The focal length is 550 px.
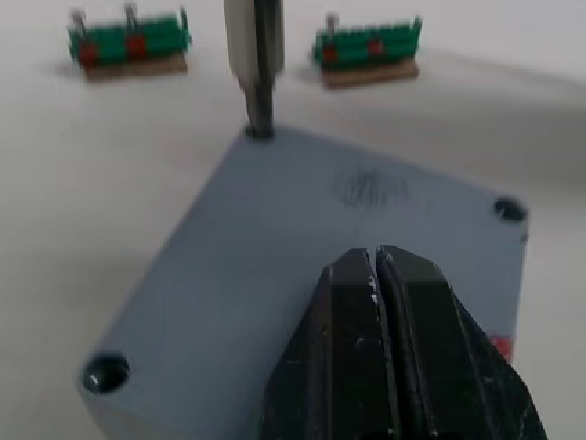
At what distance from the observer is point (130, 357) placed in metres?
0.10

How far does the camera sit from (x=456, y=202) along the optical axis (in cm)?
12.5

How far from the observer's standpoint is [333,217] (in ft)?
0.40

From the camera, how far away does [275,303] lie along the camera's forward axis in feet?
0.35

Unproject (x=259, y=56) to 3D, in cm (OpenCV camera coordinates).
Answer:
(-0.8, -3.7, 12.4)

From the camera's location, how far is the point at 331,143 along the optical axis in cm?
13.4

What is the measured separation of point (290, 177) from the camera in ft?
0.42

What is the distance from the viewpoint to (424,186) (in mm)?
128

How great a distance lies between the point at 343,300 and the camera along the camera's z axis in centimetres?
7.5

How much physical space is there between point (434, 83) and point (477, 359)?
0.644 feet

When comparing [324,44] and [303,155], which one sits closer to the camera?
[303,155]

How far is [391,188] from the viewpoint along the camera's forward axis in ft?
0.41

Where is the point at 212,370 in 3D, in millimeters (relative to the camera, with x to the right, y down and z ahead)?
(-14, 27, 98)

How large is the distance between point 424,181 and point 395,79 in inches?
4.95

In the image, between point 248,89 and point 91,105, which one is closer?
point 248,89

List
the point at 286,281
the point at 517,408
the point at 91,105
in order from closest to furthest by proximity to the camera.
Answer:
the point at 517,408
the point at 286,281
the point at 91,105

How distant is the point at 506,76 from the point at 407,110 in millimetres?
58

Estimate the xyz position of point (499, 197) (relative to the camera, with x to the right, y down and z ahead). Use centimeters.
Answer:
(4.9, -0.5, 12.7)

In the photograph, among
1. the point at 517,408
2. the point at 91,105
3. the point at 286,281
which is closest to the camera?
the point at 517,408

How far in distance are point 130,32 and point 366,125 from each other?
0.10 meters

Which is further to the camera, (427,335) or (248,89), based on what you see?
(248,89)

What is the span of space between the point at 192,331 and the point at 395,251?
0.04 m

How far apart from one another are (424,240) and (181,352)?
0.06 meters
